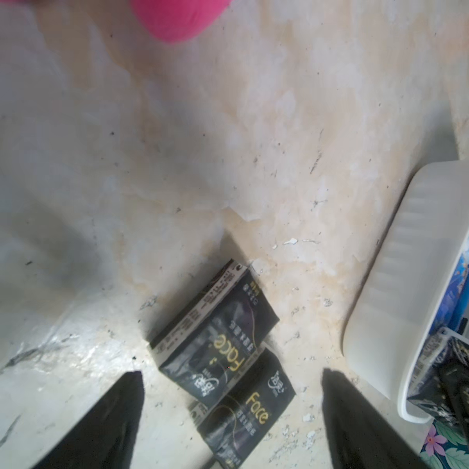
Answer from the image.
Determine whether the black packet at pixel (203, 347) is within 2 cm of the end-effector fingertips.
A: No
B: Yes
Answer: A: No
